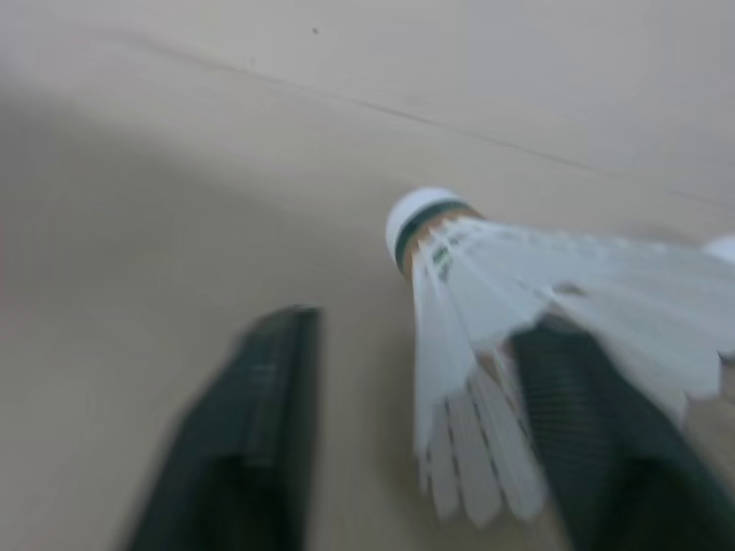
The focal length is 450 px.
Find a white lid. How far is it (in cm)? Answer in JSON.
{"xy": [422, 198], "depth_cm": 13.3}
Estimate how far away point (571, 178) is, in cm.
16.2
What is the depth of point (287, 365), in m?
0.07
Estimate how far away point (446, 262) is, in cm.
11.5
